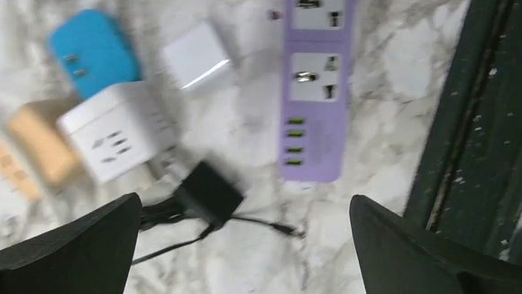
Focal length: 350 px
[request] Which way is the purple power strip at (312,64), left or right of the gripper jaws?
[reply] right
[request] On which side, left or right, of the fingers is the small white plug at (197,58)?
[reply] left
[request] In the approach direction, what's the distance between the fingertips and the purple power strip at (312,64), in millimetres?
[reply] 130 mm
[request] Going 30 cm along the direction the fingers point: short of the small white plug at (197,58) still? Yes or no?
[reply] no
